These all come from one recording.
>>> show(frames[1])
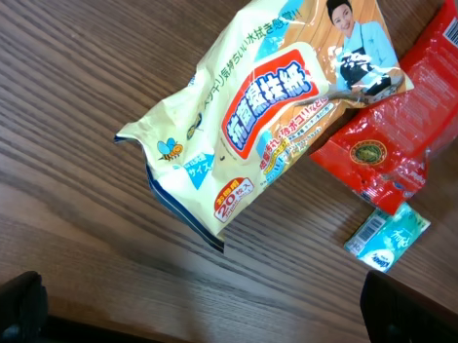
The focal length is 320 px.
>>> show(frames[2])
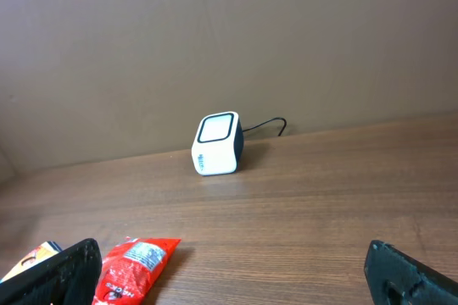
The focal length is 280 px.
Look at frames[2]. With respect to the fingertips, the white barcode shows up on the left side of the frame.
